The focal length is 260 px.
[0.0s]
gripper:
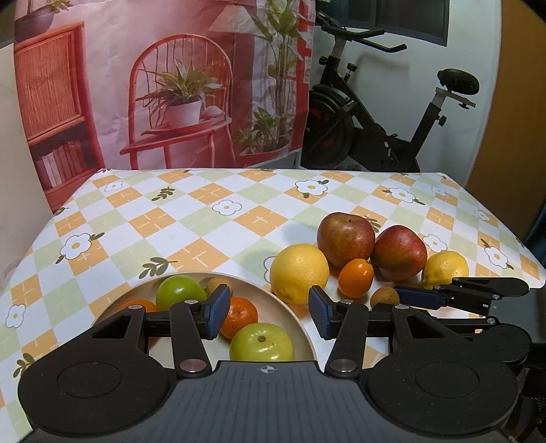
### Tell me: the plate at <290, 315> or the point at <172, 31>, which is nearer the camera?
the plate at <290, 315>

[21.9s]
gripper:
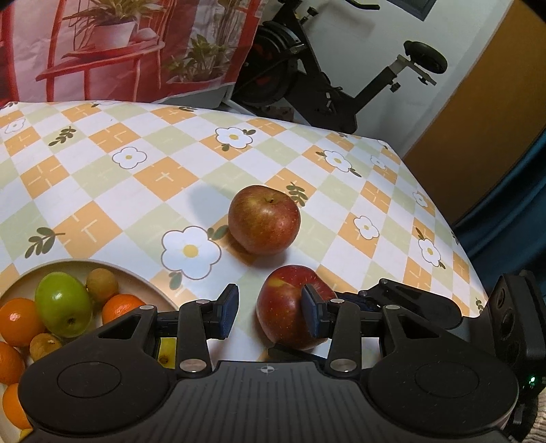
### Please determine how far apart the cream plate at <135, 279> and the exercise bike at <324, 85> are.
105.5 cm

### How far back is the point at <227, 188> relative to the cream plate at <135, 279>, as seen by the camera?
12.5 cm

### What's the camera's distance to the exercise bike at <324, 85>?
93.1 cm

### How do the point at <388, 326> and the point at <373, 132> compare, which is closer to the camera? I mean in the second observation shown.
the point at <388, 326>

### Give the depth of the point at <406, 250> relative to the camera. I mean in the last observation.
34.0 cm

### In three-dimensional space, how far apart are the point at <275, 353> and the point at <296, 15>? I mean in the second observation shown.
132.7 cm

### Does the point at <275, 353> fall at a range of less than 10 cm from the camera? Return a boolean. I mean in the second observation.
false

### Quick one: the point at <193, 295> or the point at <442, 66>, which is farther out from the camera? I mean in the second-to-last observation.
the point at <442, 66>

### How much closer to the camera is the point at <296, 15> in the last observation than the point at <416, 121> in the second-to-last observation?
27.3 cm

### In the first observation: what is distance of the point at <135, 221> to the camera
34.0 cm

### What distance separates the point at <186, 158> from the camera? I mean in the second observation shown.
29.8 cm

